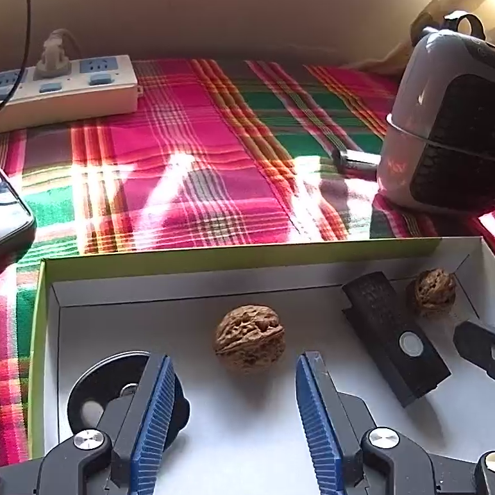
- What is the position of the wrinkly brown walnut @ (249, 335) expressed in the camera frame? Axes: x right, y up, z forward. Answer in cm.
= (0.6, -2.9, 15.5)
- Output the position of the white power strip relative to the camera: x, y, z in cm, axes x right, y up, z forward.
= (-10.7, 13.9, 27.5)
